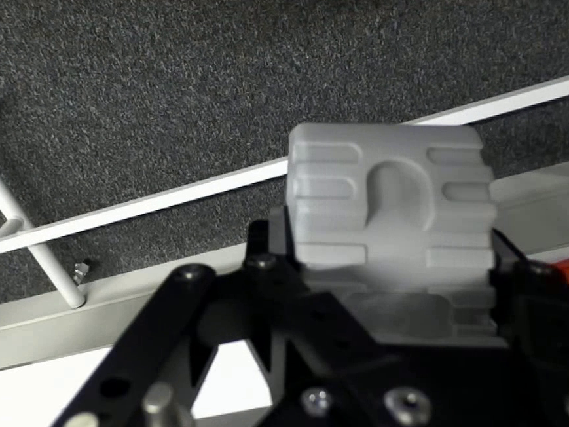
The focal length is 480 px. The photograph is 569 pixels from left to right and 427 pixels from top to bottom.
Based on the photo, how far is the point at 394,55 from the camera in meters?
0.921

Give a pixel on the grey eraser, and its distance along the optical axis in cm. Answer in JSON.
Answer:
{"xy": [394, 209], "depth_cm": 14.9}

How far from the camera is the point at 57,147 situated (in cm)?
102.8

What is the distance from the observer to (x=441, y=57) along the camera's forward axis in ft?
3.026

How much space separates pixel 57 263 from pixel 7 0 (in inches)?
22.07

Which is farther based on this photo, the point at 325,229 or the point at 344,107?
the point at 344,107

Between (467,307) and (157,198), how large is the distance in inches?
30.35

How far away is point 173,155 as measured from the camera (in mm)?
1036

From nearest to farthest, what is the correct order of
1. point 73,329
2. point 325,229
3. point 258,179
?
point 325,229 < point 258,179 < point 73,329

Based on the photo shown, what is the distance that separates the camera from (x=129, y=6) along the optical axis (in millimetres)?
877

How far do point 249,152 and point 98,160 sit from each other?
0.337 m

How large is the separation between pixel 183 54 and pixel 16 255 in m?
0.697

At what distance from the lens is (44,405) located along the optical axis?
1.522 ft

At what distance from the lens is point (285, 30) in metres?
0.898

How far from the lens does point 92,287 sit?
1212 mm

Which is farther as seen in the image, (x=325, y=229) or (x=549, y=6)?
(x=549, y=6)

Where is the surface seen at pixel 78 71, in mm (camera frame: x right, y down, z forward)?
(-412, -285, 940)

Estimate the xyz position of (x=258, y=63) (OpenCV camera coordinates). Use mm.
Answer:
(-51, -293, 930)
